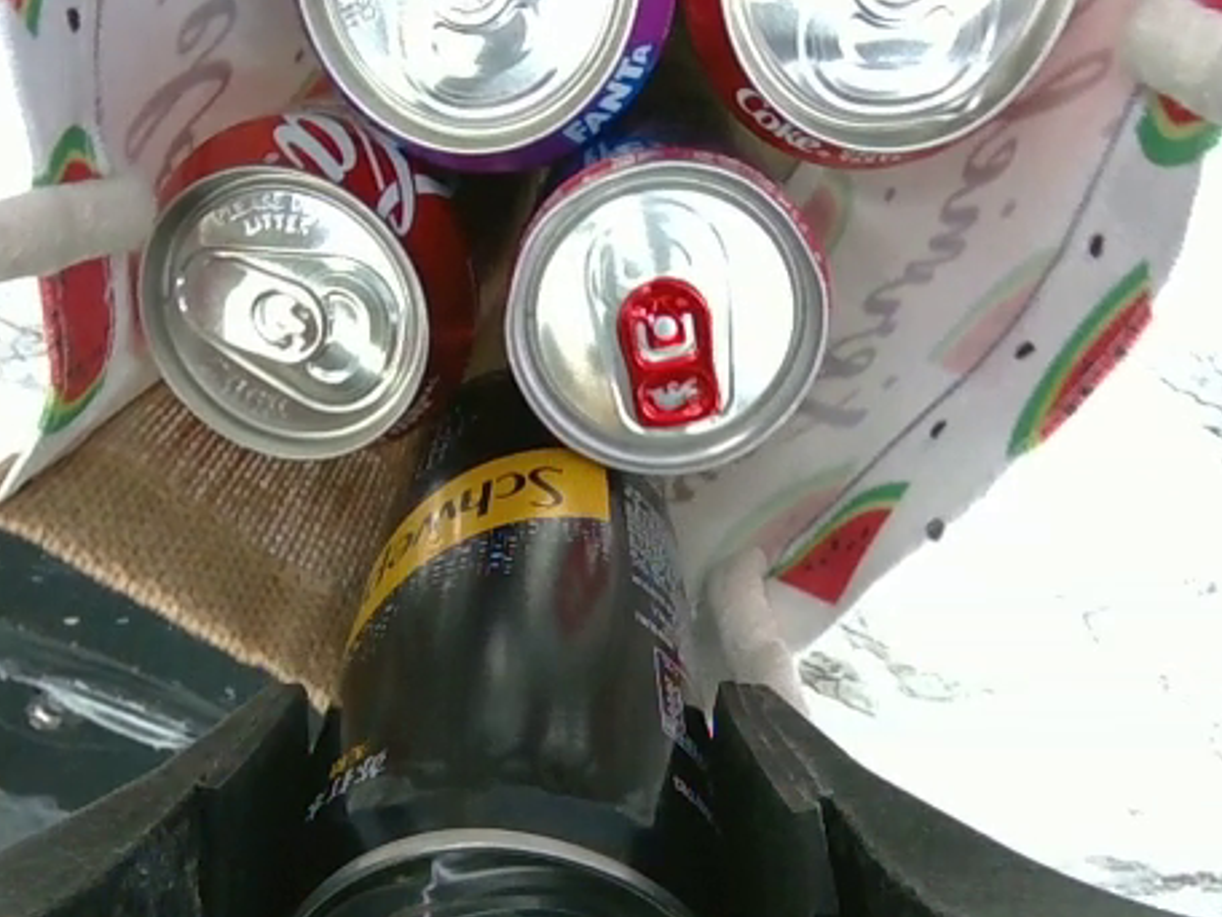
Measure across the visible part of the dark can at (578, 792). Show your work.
True size ≈ 4.6 cm
Edges: (340, 739), (714, 823)
Apparent size = √((714 - 340)² + (823 - 739)²) = 383 px
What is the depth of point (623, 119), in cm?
17.8
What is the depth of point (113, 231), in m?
0.174
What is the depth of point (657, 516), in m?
0.186
